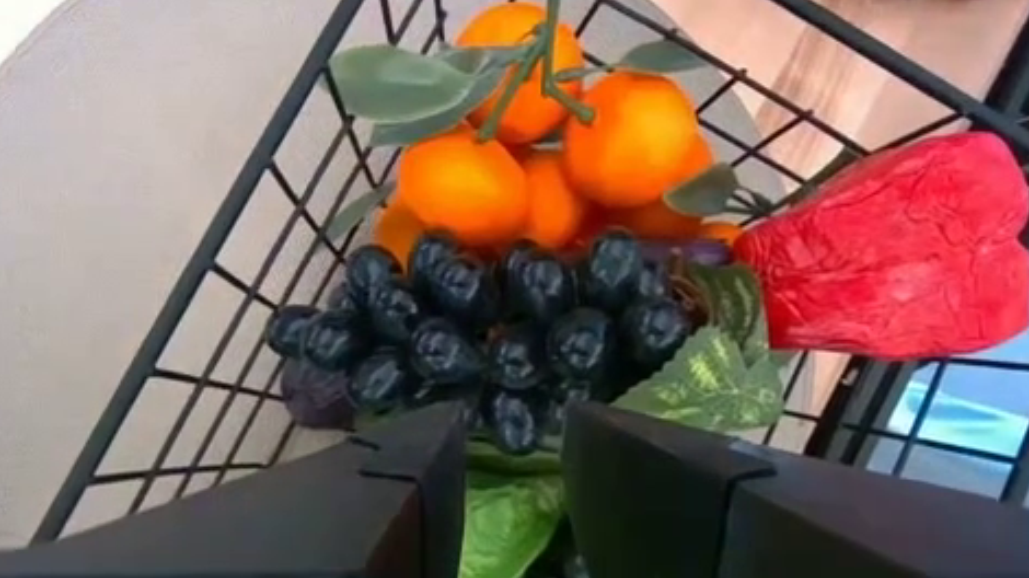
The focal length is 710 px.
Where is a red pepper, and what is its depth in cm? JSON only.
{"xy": [894, 248], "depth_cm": 19.2}
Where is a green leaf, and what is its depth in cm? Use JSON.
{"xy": [489, 544], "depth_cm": 23.1}
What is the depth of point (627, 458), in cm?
8.3
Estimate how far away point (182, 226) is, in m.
0.291
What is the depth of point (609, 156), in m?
0.223
